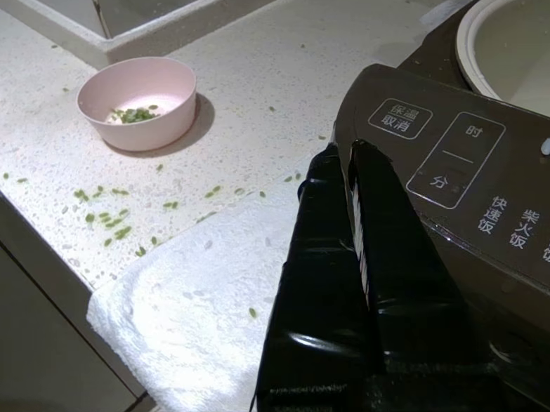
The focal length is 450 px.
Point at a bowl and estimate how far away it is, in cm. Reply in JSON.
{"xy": [144, 83], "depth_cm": 50.4}
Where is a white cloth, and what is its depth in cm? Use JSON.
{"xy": [169, 312], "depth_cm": 32.7}
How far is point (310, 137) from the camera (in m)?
0.464
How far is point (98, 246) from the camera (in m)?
0.377
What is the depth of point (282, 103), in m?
0.508
